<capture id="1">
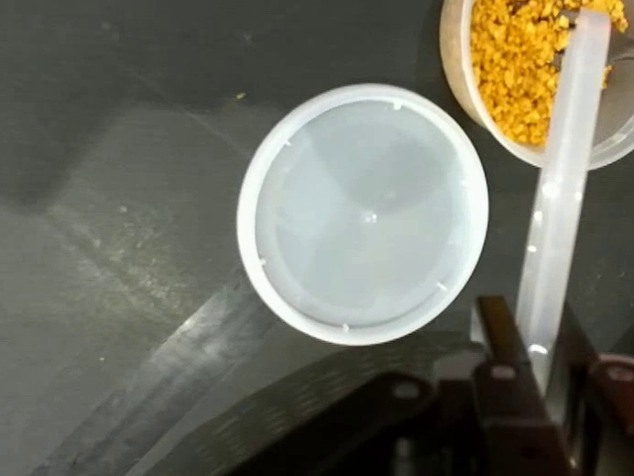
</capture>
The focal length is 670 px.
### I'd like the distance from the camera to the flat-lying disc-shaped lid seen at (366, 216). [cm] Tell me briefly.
Depth: 30.8cm.

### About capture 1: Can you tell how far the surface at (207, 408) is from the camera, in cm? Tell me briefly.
Around 30.9cm.

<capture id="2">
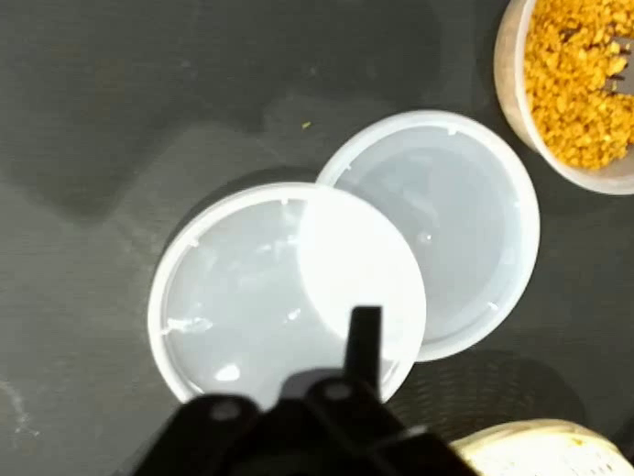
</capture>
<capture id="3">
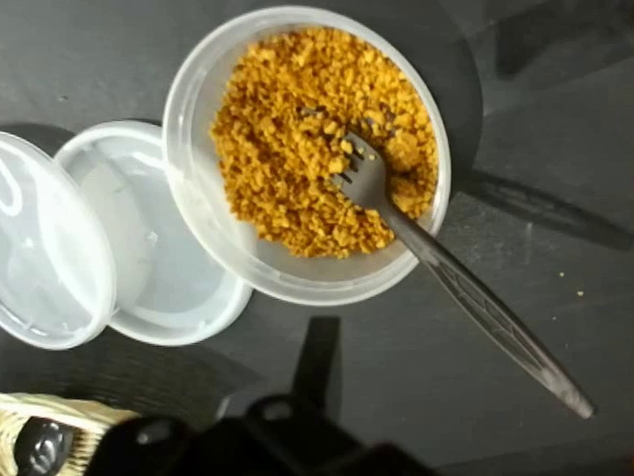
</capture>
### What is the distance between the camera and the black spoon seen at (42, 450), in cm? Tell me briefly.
It's roughly 42.6cm from the lens.

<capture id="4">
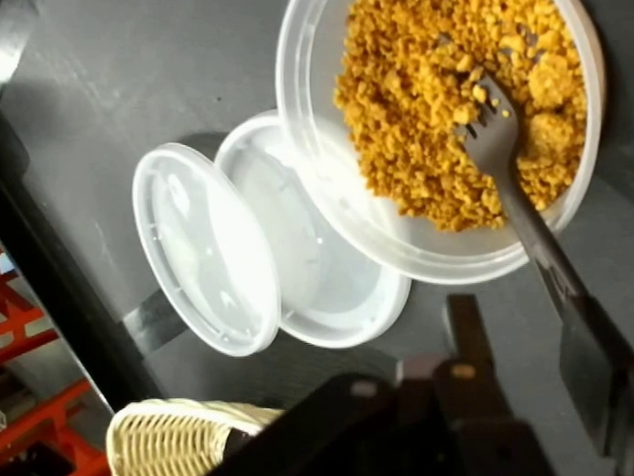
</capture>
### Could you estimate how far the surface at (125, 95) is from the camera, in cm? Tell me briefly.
38.5cm or so.

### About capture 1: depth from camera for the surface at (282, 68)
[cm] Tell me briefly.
Roughly 28.3cm from the viewpoint.

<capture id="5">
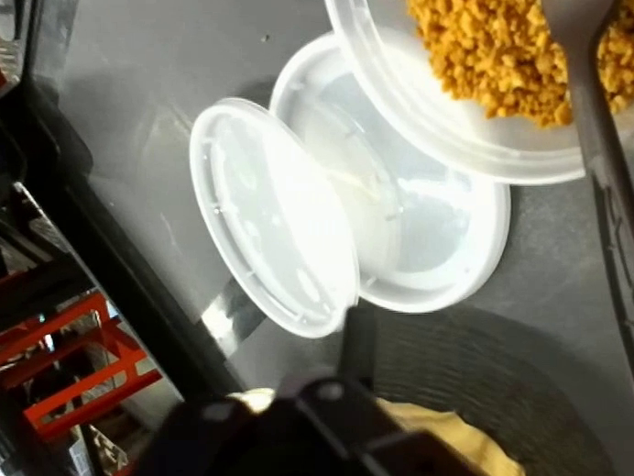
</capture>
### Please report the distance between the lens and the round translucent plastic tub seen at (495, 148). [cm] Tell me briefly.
About 20.0cm from the camera.

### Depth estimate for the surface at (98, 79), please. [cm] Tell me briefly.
It's roughly 40.7cm from the lens.

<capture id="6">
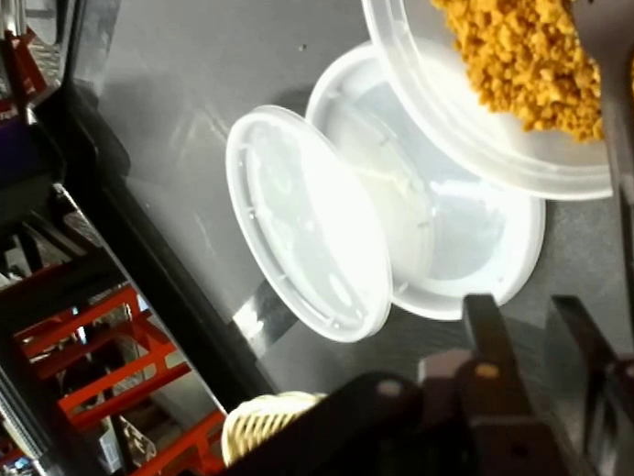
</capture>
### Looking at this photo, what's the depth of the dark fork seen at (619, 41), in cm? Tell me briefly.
About 17.6cm.

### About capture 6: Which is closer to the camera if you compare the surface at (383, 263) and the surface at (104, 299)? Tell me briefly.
That would be the surface at (383, 263).

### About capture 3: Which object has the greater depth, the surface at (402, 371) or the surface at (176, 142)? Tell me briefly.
It would be the surface at (402, 371).

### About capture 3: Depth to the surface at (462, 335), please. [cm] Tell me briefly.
31.3cm or so.

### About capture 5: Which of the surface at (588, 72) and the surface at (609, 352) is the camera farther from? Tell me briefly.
The surface at (609, 352) is further away.

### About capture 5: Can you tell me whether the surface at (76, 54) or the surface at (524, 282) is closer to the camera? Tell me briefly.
That would be the surface at (524, 282).

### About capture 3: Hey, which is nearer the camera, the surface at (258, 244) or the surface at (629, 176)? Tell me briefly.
That's the surface at (629, 176).

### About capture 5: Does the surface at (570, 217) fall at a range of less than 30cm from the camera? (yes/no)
yes

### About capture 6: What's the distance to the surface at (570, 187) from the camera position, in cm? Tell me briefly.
Around 18.4cm.

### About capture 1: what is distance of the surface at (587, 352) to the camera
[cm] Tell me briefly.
The depth is 13.1cm.

